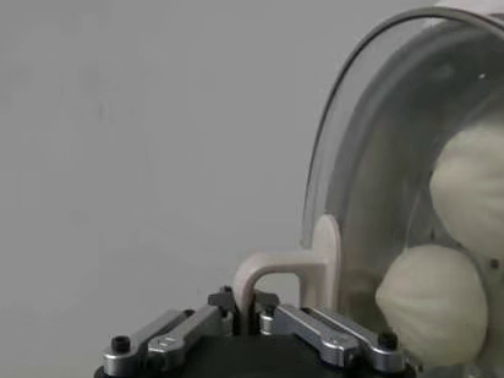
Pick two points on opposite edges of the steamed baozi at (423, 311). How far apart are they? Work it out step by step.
True span ≈ 6.1 cm
Opposite edges: (391, 328), (481, 283)
Span in the image = √((481 - 391)² + (328 - 283)²) = 101 px
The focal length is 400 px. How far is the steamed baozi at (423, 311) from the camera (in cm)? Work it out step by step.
Depth = focal length · true span / span in the image = 400 · 6.1 / 101 = 24.2 cm
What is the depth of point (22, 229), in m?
0.503
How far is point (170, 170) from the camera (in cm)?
50.8
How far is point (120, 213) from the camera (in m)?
0.509
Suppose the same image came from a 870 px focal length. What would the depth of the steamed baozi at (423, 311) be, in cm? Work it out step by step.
Depth = focal length · true span / span in the image = 870 · 6.1 / 101 = 52.5 cm
